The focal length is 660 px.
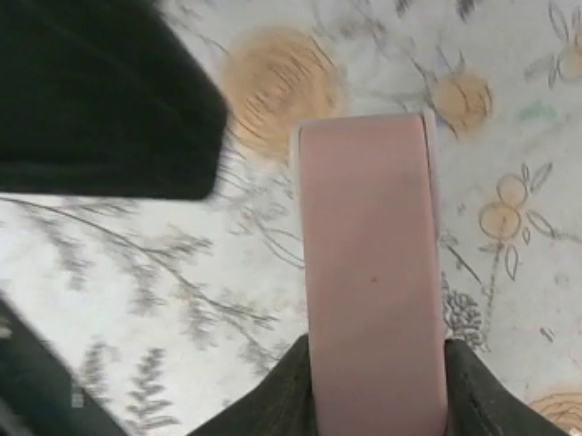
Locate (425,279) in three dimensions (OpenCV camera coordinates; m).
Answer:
(0.022, 0.010, 0.106)

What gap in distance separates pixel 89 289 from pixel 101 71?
0.545ft

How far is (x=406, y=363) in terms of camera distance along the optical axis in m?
0.10

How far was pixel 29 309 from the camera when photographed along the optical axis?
0.23 metres

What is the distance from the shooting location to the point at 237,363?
0.22m

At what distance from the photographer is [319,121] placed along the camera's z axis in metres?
0.12

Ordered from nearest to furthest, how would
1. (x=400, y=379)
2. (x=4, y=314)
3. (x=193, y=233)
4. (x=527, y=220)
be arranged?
(x=400, y=379), (x=527, y=220), (x=193, y=233), (x=4, y=314)

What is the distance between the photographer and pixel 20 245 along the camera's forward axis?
0.23 metres

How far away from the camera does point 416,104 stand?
8.00 inches

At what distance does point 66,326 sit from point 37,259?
0.02 meters

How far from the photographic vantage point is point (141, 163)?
77 mm

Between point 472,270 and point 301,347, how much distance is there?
87mm

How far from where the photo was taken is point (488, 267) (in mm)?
200

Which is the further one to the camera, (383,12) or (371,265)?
(383,12)

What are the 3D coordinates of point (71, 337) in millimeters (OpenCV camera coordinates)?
(-73, 40, 229)

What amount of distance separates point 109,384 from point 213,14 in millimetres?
125

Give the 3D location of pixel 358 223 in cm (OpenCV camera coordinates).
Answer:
(1.1, 0.1, 11.0)

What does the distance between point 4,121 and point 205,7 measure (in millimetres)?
155

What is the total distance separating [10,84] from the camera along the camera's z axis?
0.229ft

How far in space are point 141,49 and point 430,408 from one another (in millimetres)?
67

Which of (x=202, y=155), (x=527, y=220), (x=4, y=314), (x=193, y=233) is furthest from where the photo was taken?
(x=4, y=314)

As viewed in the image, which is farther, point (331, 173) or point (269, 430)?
point (331, 173)
